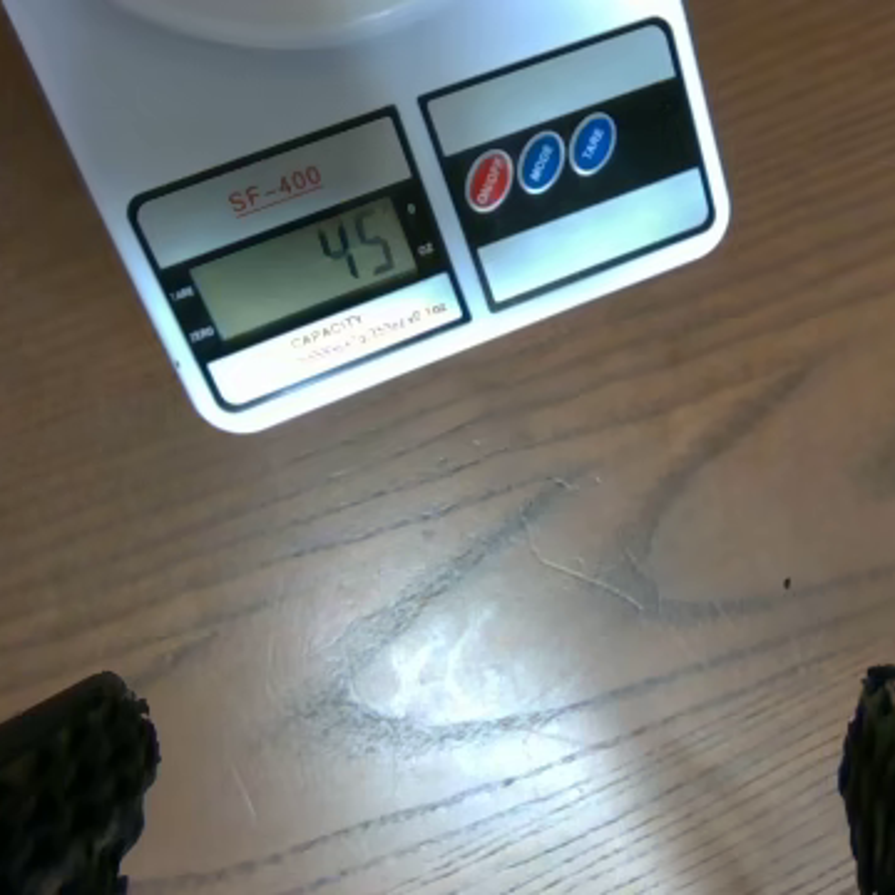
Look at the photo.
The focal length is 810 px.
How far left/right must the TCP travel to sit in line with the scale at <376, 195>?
That's 3.1 centimeters to the left.
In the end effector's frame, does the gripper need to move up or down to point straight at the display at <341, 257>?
Move the gripper up.
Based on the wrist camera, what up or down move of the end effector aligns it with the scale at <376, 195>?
About 4.1 centimeters up.
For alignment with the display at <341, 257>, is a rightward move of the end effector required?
no
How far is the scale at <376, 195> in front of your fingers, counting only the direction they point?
13.3 centimeters along the approach axis.
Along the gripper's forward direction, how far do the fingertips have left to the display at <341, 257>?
12.8 centimeters.
